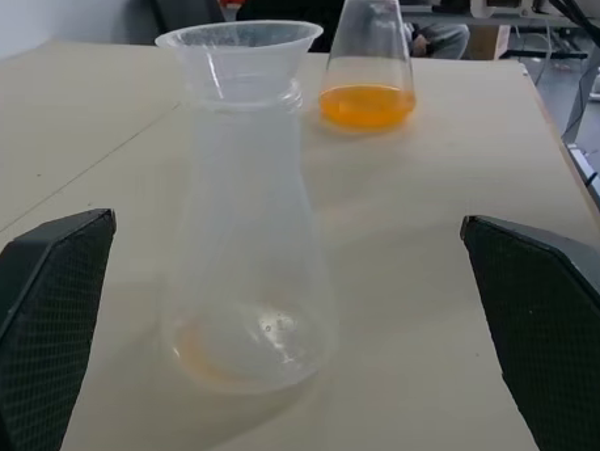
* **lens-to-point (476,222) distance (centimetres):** 10.2
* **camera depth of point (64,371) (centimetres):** 7.3
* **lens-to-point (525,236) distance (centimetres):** 8.6
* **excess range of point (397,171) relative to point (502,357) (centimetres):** 31.3
